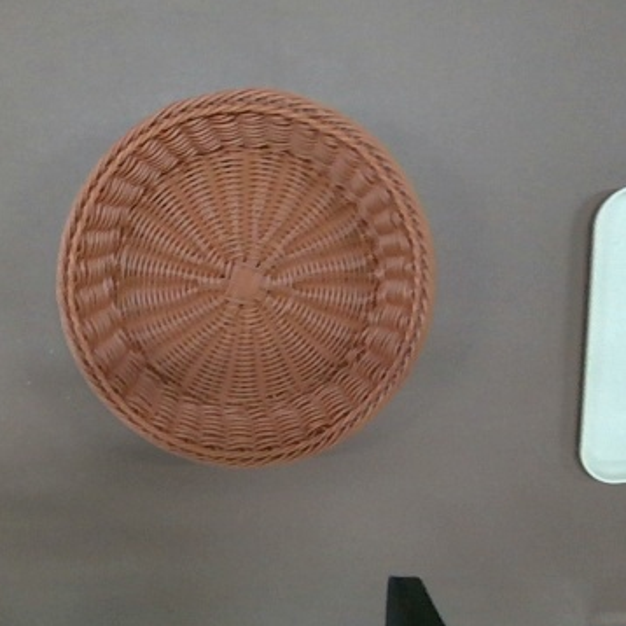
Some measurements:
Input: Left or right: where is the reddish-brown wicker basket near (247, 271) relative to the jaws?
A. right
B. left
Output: A.
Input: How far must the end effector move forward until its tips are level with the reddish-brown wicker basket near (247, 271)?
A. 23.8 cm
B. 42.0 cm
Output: B.
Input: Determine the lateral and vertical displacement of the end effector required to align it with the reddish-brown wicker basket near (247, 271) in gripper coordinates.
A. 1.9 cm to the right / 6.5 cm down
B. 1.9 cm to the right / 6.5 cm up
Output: B.
